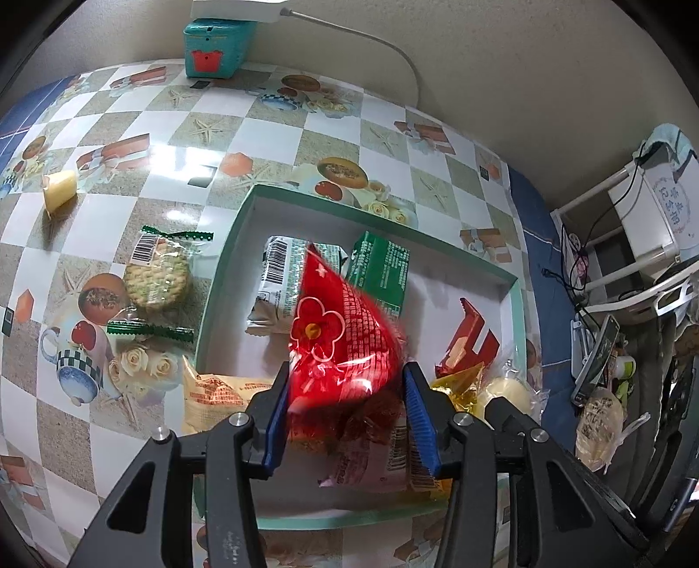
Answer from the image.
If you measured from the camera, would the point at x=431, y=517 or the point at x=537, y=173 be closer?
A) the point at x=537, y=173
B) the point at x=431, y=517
B

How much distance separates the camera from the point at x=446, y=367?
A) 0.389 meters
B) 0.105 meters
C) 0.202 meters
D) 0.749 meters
C

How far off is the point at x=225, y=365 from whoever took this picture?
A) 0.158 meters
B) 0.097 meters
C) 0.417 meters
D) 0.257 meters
A

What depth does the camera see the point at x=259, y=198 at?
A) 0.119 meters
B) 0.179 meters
B

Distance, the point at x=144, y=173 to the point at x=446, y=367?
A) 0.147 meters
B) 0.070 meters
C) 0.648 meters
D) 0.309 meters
D

